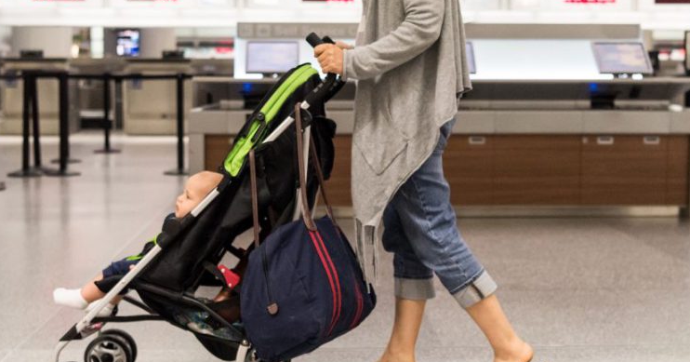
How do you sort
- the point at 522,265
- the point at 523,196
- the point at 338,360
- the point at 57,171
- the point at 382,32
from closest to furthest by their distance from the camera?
the point at 382,32 < the point at 338,360 < the point at 522,265 < the point at 523,196 < the point at 57,171

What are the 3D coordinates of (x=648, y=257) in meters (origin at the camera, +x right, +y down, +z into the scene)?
(1.52, 0.38, 5.22)

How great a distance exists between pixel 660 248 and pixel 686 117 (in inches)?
55.7

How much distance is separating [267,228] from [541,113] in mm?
3981

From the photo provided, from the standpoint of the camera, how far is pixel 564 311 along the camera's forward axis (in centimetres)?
393

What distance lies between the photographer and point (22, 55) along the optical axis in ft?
50.8

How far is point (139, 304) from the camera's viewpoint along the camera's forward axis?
2827mm

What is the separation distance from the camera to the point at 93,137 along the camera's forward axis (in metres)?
15.3

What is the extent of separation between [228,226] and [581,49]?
489cm

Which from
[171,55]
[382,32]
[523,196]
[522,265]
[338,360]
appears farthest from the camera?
[171,55]

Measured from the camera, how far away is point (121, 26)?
15984 millimetres

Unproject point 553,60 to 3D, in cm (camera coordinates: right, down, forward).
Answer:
(142, -82, 701)

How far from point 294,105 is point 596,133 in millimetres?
4287

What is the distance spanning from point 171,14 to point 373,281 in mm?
14003

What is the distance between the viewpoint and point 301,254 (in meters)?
2.54

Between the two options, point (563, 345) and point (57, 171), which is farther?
point (57, 171)

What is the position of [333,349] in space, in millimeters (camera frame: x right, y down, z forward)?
(-39, 548, 3347)

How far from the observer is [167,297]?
269cm

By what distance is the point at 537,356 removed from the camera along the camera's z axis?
10.7ft

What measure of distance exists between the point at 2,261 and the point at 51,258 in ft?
0.78

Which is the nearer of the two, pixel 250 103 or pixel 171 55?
pixel 250 103

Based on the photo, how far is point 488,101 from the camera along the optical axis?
664cm

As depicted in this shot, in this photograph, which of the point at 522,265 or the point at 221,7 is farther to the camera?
the point at 221,7
